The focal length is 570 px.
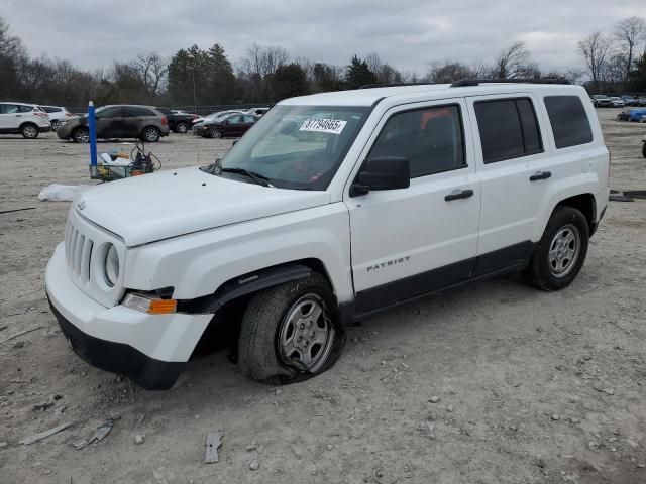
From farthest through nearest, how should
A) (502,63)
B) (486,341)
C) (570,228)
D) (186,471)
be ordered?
(502,63) > (570,228) > (486,341) > (186,471)

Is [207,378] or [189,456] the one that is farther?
[207,378]

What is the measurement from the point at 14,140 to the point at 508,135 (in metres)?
25.9

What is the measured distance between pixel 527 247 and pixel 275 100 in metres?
61.1

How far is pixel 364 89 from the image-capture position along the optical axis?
504 cm

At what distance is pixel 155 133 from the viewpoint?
25781 mm

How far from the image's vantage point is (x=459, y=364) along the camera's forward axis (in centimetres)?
399

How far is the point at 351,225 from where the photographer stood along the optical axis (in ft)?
12.1

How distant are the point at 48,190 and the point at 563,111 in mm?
8841

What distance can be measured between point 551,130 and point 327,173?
2.39 m

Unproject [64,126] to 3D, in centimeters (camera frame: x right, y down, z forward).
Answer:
(-1089, -486, 2402)

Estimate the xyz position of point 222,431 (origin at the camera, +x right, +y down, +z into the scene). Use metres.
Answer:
(-0.57, 1.07, 3.24)

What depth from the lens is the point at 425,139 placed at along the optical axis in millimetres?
4180

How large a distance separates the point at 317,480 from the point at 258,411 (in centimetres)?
71

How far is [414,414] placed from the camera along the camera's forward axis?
338cm

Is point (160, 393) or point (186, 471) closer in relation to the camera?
point (186, 471)

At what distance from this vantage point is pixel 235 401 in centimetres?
353

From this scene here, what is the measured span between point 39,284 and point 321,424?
11.8ft

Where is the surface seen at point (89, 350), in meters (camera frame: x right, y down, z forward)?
(-1.30, 0.60, 3.18)

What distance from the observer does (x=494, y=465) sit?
2.93 metres

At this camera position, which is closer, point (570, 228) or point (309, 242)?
point (309, 242)

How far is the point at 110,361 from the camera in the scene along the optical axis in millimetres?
3117

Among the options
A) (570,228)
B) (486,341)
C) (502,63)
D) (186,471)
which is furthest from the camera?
(502,63)
